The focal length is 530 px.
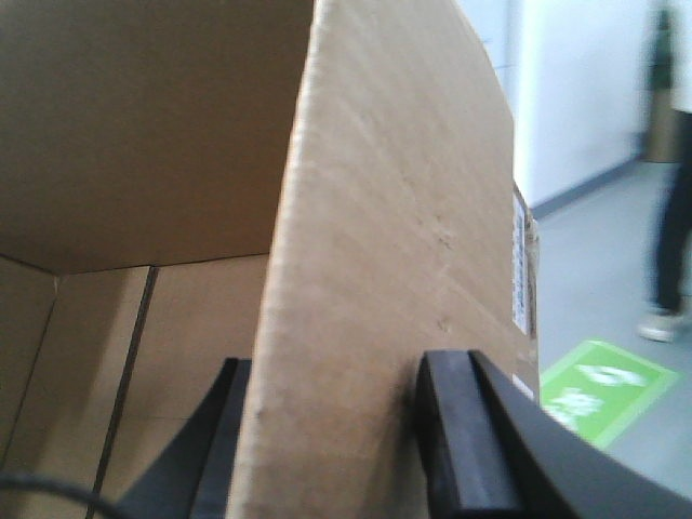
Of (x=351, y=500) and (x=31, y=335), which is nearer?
(x=351, y=500)

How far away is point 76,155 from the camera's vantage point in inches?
11.74

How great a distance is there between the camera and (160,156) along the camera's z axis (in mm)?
295

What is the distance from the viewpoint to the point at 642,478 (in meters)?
0.070

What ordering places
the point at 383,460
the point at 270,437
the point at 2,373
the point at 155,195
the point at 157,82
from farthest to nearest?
the point at 2,373 → the point at 155,195 → the point at 157,82 → the point at 383,460 → the point at 270,437

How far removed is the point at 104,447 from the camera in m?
0.378

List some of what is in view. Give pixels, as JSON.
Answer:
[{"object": "green floor marking", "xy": [604, 389]}, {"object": "standing person", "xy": [670, 185]}, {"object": "white wall", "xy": [573, 97]}]

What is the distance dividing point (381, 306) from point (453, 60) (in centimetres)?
8.9

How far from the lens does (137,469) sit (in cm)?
36.0

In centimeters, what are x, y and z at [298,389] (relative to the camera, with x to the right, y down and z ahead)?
(-0.7, 2.2, 7.8)

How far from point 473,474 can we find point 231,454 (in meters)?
0.034

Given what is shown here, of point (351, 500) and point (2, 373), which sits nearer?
point (351, 500)

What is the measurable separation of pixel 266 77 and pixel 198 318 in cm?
22.7

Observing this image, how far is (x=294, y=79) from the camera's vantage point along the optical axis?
0.221 metres

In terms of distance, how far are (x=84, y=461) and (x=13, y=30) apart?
298 millimetres

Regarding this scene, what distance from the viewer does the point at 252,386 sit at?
0.075 metres

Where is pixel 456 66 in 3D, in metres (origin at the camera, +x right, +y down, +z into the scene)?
(0.033, -0.052, 0.160)

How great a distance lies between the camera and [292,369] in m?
0.078
